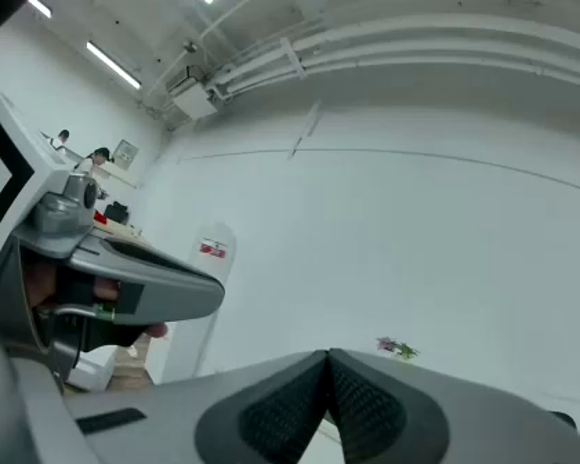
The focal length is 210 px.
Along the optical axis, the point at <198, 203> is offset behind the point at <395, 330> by 1518 mm.
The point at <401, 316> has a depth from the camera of 855 mm.
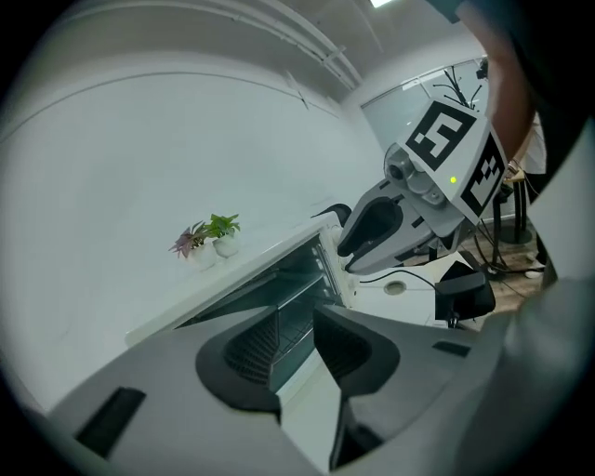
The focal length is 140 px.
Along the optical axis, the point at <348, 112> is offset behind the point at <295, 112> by 896 mm.
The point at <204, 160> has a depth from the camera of 518 mm.
